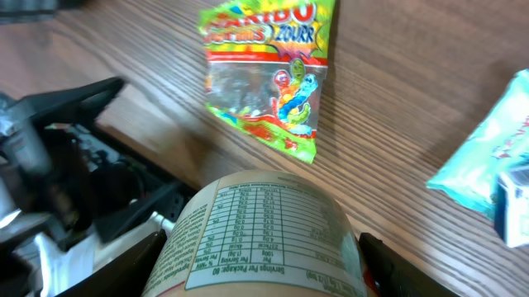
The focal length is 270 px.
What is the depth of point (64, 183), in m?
0.221
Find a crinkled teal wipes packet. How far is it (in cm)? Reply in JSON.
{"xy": [493, 151], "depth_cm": 22.9}
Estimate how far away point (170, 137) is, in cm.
40.7
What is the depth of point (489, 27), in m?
0.225
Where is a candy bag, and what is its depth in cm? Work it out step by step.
Pixel: (265, 34)
Edge pixels: (209, 70), (322, 81)
Span in pixels = sqrt((322 - 209)^2 + (81 - 70)^2) = 114 px
Actual span ≈ 11.3 cm
Depth = focal length * actual span / span in pixels = 270 * 11.3 / 114 = 26.8 cm
